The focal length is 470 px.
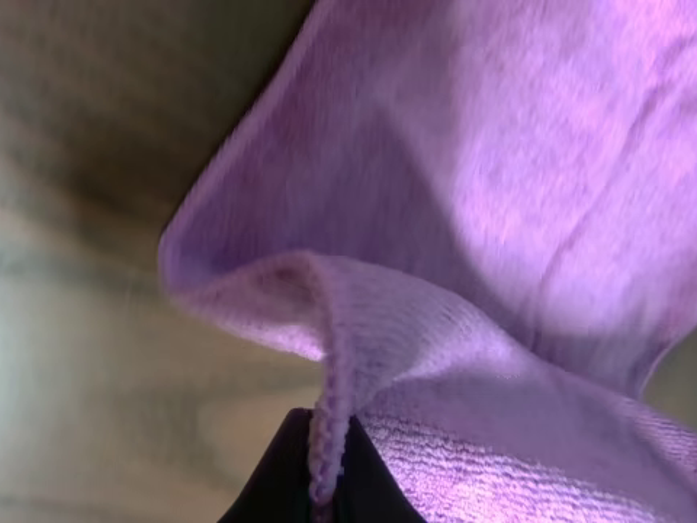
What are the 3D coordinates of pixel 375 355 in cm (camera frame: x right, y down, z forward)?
(0.6, 2.0, 10.3)

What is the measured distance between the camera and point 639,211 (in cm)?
22.6

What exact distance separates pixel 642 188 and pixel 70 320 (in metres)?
0.23

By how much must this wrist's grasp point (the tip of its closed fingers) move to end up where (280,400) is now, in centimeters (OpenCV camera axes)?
(-1.5, 1.3, 6.5)

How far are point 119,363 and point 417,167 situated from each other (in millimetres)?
107

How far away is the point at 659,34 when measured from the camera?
7.58 inches

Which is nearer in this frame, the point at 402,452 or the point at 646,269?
the point at 402,452

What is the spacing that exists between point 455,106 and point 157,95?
9.2 centimetres

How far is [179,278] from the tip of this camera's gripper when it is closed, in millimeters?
55

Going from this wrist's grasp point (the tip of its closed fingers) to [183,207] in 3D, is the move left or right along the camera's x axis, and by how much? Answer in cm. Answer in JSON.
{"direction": "left", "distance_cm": 3.4}

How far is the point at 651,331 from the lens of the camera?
273 millimetres

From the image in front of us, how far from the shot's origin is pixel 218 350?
140 mm

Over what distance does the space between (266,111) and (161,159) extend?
30 mm

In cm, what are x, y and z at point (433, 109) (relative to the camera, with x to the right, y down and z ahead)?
(2.6, -4.7, 15.0)

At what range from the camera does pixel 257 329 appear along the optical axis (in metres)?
0.13

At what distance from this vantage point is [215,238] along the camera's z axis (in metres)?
0.13

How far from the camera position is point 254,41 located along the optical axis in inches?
4.49

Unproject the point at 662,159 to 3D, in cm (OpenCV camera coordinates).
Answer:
(14.1, -4.6, 22.2)

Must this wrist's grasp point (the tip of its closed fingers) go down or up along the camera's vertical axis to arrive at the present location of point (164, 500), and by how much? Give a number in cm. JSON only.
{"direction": "down", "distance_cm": 4.4}

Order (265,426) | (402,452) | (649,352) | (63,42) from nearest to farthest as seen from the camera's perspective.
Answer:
(63,42)
(402,452)
(265,426)
(649,352)

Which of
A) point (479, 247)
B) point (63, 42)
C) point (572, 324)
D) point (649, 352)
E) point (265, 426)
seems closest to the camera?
point (63, 42)

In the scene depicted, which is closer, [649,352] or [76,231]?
[76,231]

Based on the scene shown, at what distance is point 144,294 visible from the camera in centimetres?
12.1

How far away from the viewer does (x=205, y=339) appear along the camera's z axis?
0.14 meters

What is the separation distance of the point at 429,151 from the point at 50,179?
0.11m

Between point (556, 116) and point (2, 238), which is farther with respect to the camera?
point (556, 116)

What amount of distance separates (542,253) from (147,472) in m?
0.17
